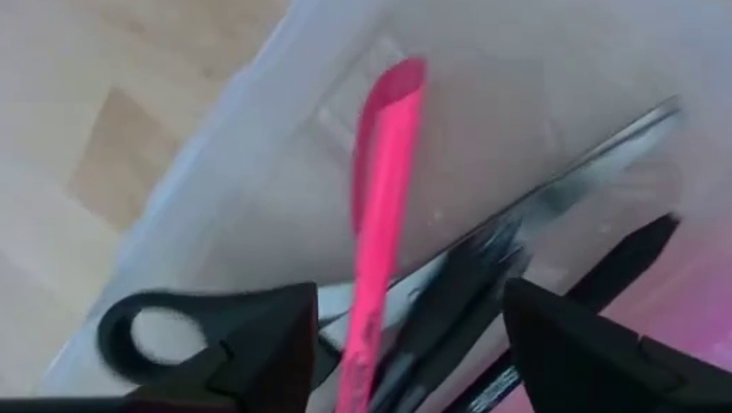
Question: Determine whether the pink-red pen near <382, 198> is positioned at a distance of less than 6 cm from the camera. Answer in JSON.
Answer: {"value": false}

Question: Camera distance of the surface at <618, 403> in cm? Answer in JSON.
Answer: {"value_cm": 6.6}

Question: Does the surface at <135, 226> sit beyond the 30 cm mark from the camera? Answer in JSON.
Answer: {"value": false}

